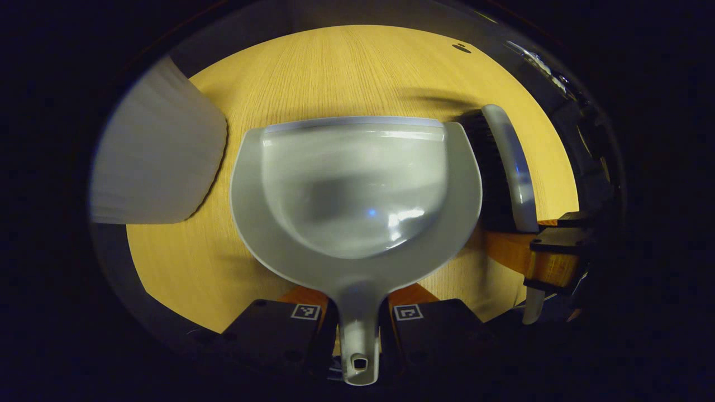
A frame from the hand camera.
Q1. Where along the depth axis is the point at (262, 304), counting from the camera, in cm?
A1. 7.1 centimetres

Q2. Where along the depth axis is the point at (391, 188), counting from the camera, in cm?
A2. 13.4 centimetres

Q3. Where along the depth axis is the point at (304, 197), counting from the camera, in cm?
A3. 13.4 centimetres

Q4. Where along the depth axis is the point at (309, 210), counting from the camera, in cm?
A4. 13.4 centimetres

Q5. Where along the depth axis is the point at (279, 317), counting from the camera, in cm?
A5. 6.2 centimetres

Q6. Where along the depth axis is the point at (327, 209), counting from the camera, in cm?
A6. 13.4 centimetres

